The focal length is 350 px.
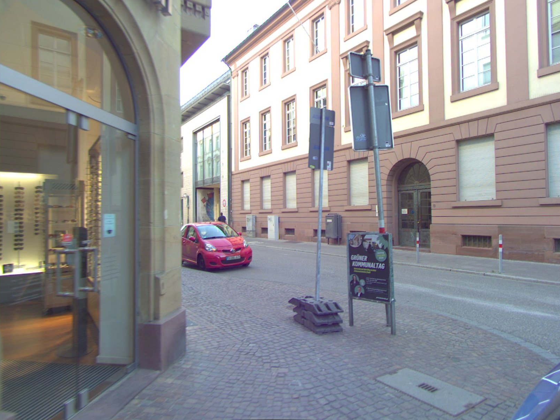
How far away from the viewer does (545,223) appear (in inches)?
416

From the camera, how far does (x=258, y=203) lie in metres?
23.9

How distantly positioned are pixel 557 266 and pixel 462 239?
315 cm

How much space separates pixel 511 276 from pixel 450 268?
5.13ft

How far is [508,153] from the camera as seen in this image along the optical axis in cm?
1138

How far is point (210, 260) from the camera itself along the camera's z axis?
10.1 meters

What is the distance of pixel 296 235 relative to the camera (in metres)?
20.4

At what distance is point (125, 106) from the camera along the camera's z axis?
3.46 m

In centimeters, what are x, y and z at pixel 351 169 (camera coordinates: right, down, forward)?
(354, -193, 1720)

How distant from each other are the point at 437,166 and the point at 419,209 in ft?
6.69

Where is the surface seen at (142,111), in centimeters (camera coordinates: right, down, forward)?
(-133, -93, 335)

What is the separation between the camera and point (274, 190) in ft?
73.3

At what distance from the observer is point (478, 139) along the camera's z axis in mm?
12326

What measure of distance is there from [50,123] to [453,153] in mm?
12464

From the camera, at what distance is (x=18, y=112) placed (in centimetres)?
618

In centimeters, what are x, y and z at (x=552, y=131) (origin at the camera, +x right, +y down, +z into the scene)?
(822, -228, 1059)

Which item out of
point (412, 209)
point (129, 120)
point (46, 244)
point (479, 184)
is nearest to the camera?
point (129, 120)

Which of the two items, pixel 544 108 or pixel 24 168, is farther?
pixel 544 108

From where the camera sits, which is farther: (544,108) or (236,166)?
(236,166)

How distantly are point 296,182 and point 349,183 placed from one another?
14.4ft

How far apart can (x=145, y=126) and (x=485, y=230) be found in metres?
12.0

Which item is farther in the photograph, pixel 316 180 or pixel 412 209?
pixel 316 180

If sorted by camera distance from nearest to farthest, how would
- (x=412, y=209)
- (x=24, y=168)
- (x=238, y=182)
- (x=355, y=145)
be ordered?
(x=355, y=145) < (x=24, y=168) < (x=412, y=209) < (x=238, y=182)
